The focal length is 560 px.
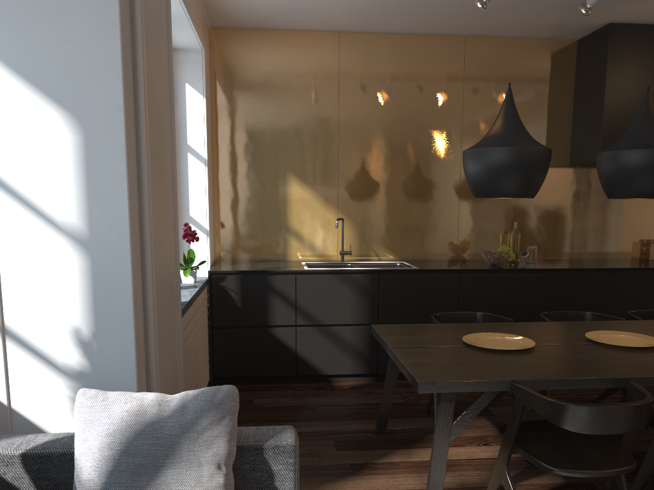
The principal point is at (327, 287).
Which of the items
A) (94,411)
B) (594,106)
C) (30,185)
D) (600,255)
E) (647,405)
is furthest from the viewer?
(600,255)

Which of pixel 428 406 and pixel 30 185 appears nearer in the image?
pixel 30 185

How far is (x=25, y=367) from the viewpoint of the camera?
2.02 meters

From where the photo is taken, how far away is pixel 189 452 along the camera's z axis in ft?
5.18

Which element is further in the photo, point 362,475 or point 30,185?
point 362,475

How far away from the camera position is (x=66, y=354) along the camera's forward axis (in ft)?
6.64

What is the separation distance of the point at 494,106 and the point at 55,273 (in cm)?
405

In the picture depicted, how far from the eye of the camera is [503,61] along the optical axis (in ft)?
15.8

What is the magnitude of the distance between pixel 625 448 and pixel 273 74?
12.3 feet

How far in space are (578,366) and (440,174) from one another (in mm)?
2780

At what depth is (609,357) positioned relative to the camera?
262 cm

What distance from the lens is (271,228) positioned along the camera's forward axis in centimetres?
484

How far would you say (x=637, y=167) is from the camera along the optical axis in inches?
104

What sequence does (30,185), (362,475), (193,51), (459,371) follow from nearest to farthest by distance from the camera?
(30,185) < (459,371) < (362,475) < (193,51)

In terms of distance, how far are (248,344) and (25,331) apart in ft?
7.64

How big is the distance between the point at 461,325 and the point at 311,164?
216 cm

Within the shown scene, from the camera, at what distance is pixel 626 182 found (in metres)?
2.70

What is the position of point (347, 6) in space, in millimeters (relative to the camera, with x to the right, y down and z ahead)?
(145, -2028, 4067)

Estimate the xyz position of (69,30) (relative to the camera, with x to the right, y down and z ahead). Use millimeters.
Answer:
(-850, -851, 1867)

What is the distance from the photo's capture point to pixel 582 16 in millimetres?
4263

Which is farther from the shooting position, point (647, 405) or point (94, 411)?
point (647, 405)

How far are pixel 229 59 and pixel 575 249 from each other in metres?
3.45

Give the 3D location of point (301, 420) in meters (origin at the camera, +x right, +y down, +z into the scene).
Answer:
(-0.17, 0.85, 3.63)
